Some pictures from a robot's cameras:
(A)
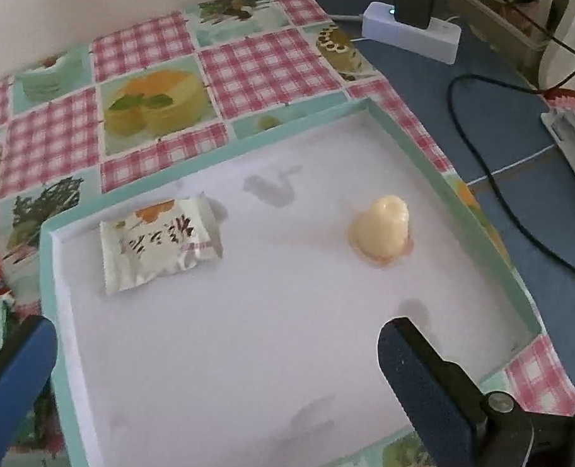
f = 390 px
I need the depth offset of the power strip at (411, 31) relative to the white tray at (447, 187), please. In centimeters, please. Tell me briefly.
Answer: About 10.7 cm.
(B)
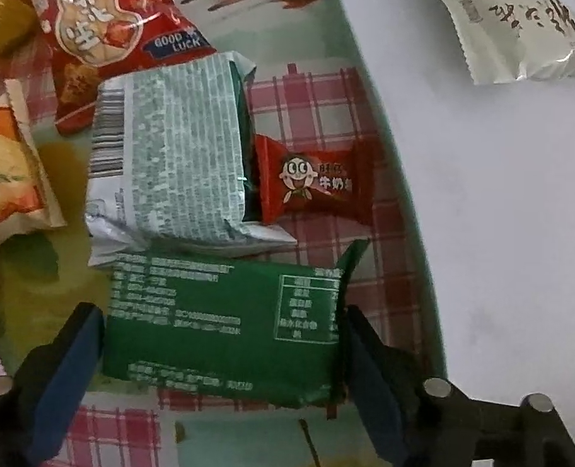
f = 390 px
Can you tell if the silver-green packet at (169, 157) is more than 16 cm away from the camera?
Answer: nope
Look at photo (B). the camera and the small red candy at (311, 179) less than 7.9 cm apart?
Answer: nope
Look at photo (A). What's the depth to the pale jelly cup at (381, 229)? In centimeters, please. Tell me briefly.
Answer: It's about 24.4 cm away.
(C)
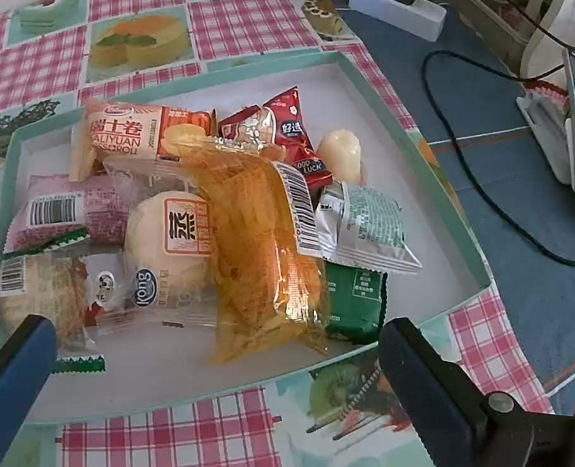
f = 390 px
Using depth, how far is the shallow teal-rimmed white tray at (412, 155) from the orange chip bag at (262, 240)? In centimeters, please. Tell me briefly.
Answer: ~15.3 cm
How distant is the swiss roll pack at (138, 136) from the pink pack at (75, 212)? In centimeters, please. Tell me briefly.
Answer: I'd say 6.0 cm.
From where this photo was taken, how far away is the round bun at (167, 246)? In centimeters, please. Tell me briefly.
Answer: It's 17.8 cm away.
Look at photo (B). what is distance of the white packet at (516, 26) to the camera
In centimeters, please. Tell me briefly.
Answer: Roughly 12.3 cm from the viewpoint.
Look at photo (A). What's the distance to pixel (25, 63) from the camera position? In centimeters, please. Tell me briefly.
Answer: I'd estimate 40.9 cm.
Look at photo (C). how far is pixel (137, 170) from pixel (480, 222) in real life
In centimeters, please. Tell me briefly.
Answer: About 24.4 cm.
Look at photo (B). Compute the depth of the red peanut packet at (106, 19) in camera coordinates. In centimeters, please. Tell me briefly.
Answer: That's 11.8 cm.
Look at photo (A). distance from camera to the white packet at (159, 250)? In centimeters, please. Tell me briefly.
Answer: 25.2 cm from the camera.
